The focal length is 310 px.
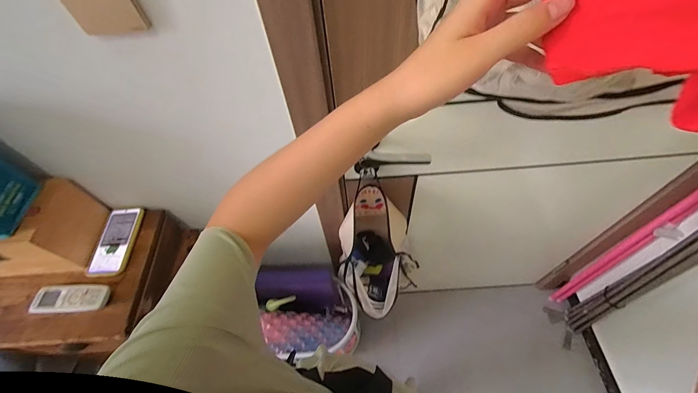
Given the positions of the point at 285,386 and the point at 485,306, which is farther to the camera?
the point at 485,306

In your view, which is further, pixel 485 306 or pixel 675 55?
pixel 485 306

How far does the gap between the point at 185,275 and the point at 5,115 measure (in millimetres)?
644

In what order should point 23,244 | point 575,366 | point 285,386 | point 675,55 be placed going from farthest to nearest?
point 575,366, point 23,244, point 285,386, point 675,55

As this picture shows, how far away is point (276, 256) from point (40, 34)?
2.445ft

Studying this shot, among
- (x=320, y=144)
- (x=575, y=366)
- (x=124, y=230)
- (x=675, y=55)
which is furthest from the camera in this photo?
(x=575, y=366)

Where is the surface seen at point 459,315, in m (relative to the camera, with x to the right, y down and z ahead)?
(0.513, 0.553, 1.458)

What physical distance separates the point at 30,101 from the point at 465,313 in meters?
1.63

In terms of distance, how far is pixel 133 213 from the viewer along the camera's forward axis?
0.78 m

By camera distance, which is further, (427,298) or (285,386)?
(427,298)

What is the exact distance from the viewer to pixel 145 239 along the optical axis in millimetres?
753

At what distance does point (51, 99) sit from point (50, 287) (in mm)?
405

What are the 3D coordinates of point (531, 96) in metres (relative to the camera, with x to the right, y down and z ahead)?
(0.212, -0.116, 0.364)

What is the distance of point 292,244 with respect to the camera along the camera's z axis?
1.01 meters

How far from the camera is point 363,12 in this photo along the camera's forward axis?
0.41 meters

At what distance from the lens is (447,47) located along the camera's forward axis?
0.19 m

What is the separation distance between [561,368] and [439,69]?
156.3cm

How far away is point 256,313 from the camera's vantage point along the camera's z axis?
312mm

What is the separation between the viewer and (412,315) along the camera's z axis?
1388 millimetres

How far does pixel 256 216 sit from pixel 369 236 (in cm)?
65.0

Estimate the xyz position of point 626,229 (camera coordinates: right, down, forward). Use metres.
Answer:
(0.921, 0.109, 1.040)

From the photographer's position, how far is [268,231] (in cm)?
33.0

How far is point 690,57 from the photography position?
0.15 meters
